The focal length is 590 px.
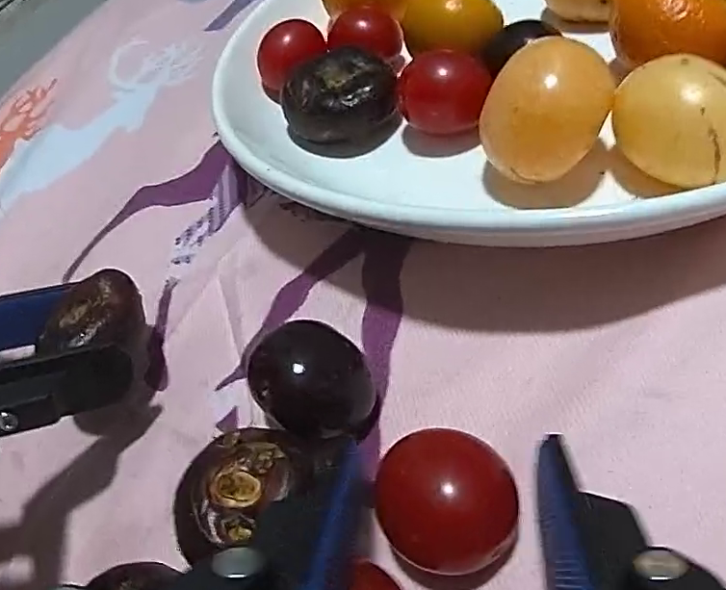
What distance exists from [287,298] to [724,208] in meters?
0.125

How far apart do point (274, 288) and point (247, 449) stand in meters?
0.066

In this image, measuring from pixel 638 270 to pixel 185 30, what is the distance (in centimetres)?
35.3

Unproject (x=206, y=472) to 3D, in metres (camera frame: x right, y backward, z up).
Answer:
(-0.037, -0.130, -0.040)

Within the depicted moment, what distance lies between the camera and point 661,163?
0.458ft

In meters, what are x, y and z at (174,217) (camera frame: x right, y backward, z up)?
(-0.078, -0.233, 0.032)

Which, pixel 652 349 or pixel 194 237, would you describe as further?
pixel 194 237

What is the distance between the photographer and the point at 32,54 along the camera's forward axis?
3.841 ft

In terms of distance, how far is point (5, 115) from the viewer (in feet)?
1.263

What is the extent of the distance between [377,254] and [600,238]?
6.9 cm

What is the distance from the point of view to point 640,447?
0.393 feet

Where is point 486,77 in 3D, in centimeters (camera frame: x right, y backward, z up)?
(3.8, -17.9, 7.0)

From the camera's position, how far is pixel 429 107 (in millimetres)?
180

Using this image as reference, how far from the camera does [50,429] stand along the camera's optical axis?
0.183 m

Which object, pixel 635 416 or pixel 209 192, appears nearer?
pixel 635 416

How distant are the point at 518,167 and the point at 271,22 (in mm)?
158

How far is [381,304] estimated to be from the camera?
16.8cm

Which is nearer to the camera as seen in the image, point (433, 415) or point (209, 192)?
point (433, 415)

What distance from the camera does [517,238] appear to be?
0.441 ft

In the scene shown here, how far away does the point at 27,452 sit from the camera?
7.09 inches

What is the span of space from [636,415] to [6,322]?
0.192m

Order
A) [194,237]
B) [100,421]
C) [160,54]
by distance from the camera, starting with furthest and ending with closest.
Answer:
[160,54]
[194,237]
[100,421]

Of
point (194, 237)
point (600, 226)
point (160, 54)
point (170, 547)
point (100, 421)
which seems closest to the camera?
point (600, 226)
